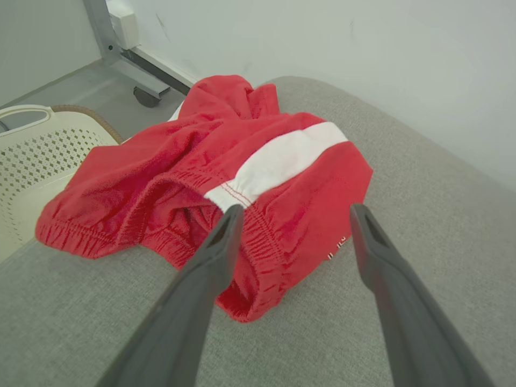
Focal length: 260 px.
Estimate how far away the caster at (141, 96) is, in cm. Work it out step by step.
Actual span ≈ 7.0 cm
Endpoints: (133, 92), (156, 105)
Apparent span = √((156 − 133)² + (105 − 92)²) = 26 px
Distance from the camera = focal length × actual span / apparent span = 260 × 7.0 / 26 = 70.0 cm
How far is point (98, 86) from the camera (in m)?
0.715
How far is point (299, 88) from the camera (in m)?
0.351
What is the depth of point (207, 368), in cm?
15.0
